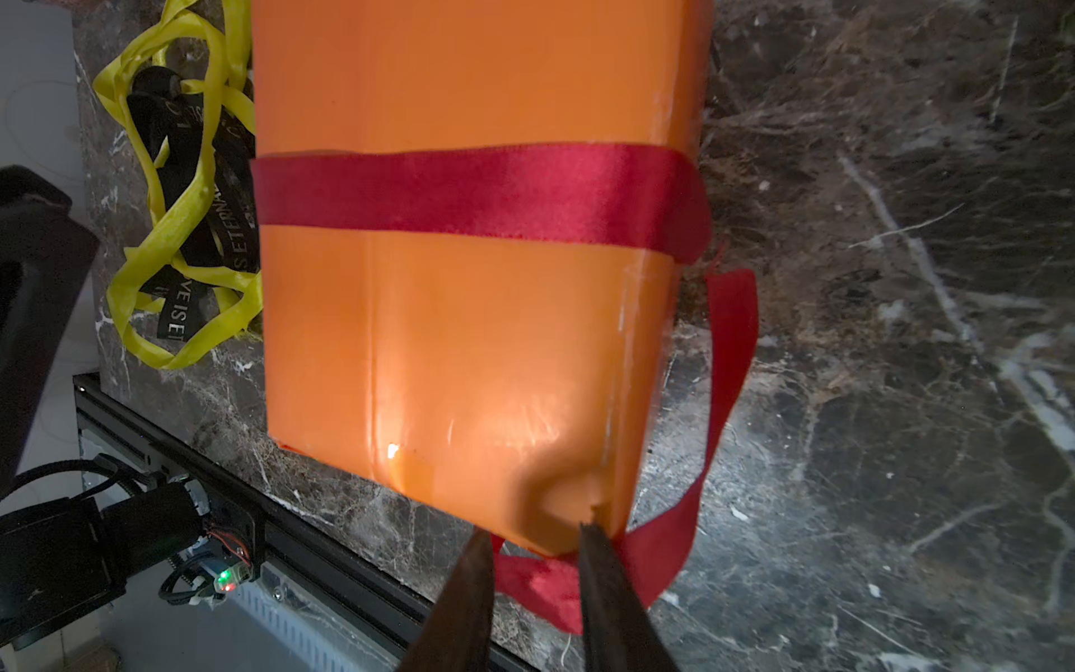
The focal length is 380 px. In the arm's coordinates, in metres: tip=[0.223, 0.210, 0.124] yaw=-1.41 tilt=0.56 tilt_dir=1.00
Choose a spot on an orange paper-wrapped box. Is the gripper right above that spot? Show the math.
Orange paper-wrapped box: at (466, 350)
Spot straight below the gripper: (544, 537)
Error right in the picture ≈ -0.022 m
Error up in the picture ≈ 0.045 m
Picture right, in the arm's axes = (cos(yaw), sin(yaw)) = (cos(-1.41), sin(-1.41)) = (0.160, -0.987)
Picture up, in the arm's axes = (-sin(yaw), cos(yaw)) = (0.987, 0.160)
Move = error right × picture right + error up × picture up = -0.022 × (0.160, -0.987) + 0.045 × (0.987, 0.160) = (0.041, 0.029) m
New position = tip + move = (0.223, 0.210) + (0.041, 0.029) = (0.264, 0.239) m
Distance to move = √(0.041² + 0.029²) = 0.050 m
Lined up (within 0.02 m)? 0.050 ≥ 0.02, so no
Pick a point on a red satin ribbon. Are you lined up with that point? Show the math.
Red satin ribbon: at (466, 191)
Spot straight below the gripper: (544, 537)
Error right in the picture ≈ -0.021 m
Error up in the picture ≈ 0.083 m
Picture right, in the arm's axes = (cos(yaw), sin(yaw)) = (cos(-1.41), sin(-1.41)) = (0.160, -0.987)
Picture up, in the arm's axes = (-sin(yaw), cos(yaw)) = (0.987, 0.160)
Move = error right × picture right + error up × picture up = -0.021 × (0.160, -0.987) + 0.083 × (0.987, 0.160) = (0.079, 0.034) m
New position = tip + move = (0.223, 0.210) + (0.079, 0.034) = (0.302, 0.244) m
Distance to move = √(0.079² + 0.034²) = 0.086 m
Lined up (within 0.02 m)? 0.086 ≥ 0.02, so no
